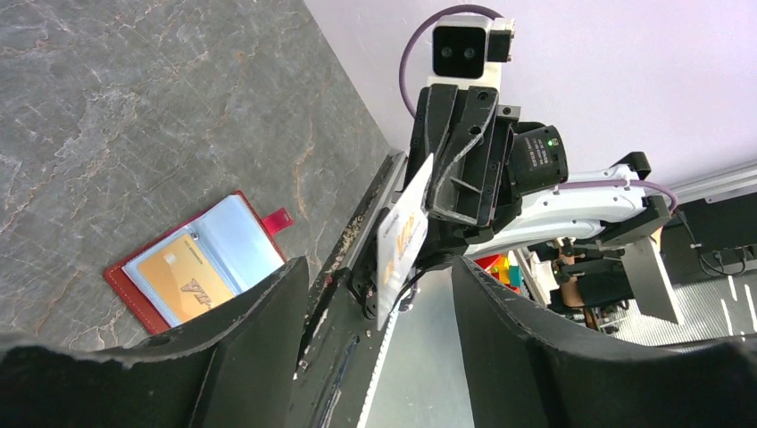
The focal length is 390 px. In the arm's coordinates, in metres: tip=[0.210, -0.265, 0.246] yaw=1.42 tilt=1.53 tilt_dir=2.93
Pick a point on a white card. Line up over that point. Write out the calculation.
White card: at (403, 227)
Spot straight below the gripper: (104, 362)
Gap right in the image ≈ 0.016 m
Gap up in the image ≈ 0.025 m
Image right, in the arm's axes = (cos(yaw), sin(yaw)) = (cos(1.42), sin(1.42)) = (0.150, 0.989)
Image up, in the arm's axes = (-sin(yaw), cos(yaw)) = (-0.989, 0.150)
Move = gap right × image right + gap up × image up = 0.016 × (0.150, 0.989) + 0.025 × (-0.989, 0.150) = (-0.022, 0.020) m
New position = tip + move = (0.210, -0.265) + (-0.022, 0.020) = (0.188, -0.245) m
Length of the move = √((-0.022)² + 0.020²) = 0.030 m
Lined up before moving (within 0.02 m)? 0.030 ≥ 0.02, so no
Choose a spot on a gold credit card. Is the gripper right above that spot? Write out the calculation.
Gold credit card: at (182, 276)
Spot straight below the gripper: (104, 362)
Gap right in the image ≈ 0.029 m
Gap up in the image ≈ 0.074 m
Image right, in the arm's axes = (cos(yaw), sin(yaw)) = (cos(1.42), sin(1.42)) = (0.150, 0.989)
Image up, in the arm's axes = (-sin(yaw), cos(yaw)) = (-0.989, 0.150)
Move = gap right × image right + gap up × image up = 0.029 × (0.150, 0.989) + 0.074 × (-0.989, 0.150) = (-0.069, 0.040) m
New position = tip + move = (0.210, -0.265) + (-0.069, 0.040) = (0.141, -0.225) m
Length of the move = √((-0.069)² + 0.040²) = 0.080 m
Lined up (within 0.02 m)? 0.080 ≥ 0.02, so no
